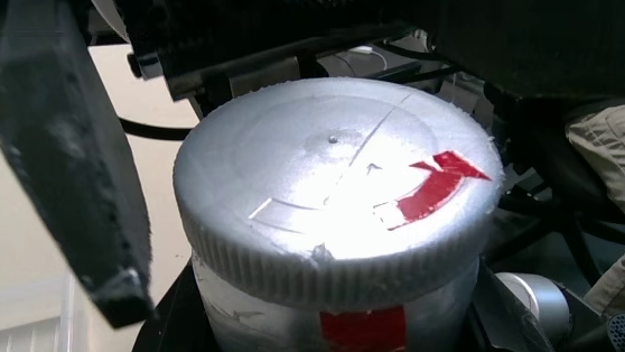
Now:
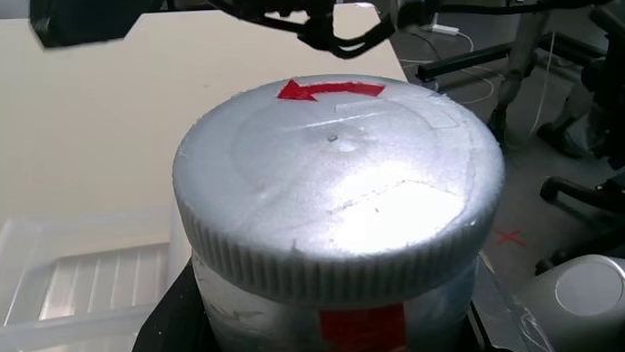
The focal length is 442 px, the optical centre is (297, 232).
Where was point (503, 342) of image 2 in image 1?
on the gripper
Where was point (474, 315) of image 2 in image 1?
on the gripper
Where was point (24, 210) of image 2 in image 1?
out of view
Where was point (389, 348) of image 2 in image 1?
on the gripper
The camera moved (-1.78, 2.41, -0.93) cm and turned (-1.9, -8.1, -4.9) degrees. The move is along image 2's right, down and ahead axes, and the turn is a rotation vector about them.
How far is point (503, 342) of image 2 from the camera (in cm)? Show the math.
Match in image 1: it moves with the camera, so can't triangulate
Depth ≈ 7.6 cm
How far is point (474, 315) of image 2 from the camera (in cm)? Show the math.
Match in image 1: it moves with the camera, so can't triangulate
Depth ≈ 8.3 cm
